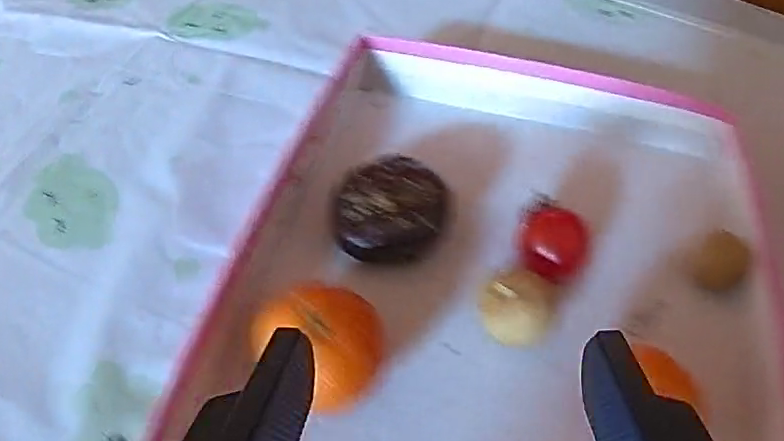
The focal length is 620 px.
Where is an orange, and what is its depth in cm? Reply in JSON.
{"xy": [341, 328], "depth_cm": 17.1}
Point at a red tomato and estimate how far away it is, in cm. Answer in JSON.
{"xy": [552, 242], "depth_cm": 22.0}
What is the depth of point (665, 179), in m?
0.28
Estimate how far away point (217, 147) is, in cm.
27.4
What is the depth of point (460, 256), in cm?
23.7
